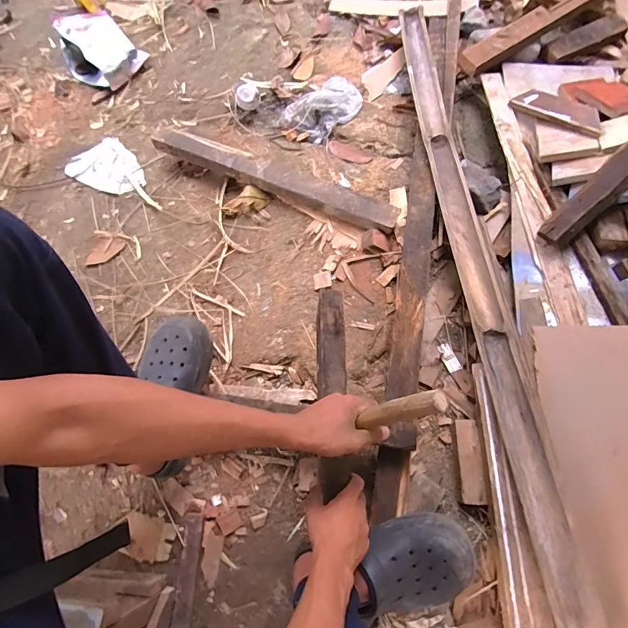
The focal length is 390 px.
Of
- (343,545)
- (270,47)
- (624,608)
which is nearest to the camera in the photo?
(343,545)

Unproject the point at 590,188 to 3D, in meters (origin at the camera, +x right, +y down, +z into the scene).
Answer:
(0.547, -0.248, 0.774)

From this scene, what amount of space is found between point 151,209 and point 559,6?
48.36 inches

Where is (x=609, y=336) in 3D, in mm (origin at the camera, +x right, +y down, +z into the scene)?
(532, 41, 705)

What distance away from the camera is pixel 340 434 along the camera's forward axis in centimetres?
47.2

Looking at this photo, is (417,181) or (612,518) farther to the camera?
(417,181)

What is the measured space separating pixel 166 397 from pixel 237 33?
1364 mm

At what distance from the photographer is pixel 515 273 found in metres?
0.836

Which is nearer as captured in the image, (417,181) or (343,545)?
(343,545)

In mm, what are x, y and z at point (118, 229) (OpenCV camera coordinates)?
(-484, -209, 970)

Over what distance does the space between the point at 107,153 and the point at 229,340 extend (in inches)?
25.51

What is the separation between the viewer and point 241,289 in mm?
897

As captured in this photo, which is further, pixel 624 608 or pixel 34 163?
pixel 34 163

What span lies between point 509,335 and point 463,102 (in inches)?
30.02

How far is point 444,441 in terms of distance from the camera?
0.765m

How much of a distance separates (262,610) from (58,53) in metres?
1.605

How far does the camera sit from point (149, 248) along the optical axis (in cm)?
94.4

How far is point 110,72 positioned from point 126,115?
0.468 feet

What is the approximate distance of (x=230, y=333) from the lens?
0.850 metres

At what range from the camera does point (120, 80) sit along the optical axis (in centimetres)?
114.9

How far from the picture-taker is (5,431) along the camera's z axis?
0.933ft

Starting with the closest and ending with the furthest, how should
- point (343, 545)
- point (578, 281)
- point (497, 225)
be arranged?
point (343, 545) < point (578, 281) < point (497, 225)

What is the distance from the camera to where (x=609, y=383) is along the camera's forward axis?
0.681 m
